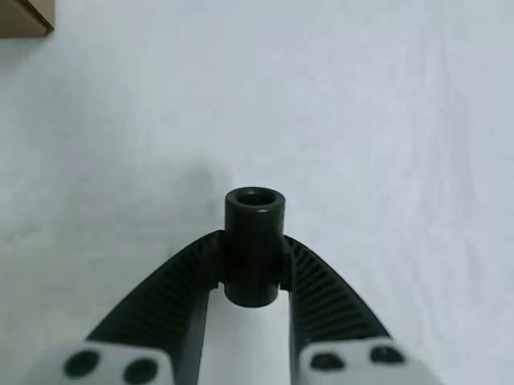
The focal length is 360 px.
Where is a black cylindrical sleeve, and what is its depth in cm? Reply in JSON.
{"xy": [253, 228], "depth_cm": 11.7}
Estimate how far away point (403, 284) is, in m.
0.146
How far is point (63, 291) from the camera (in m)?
0.149
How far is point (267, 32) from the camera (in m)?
0.162
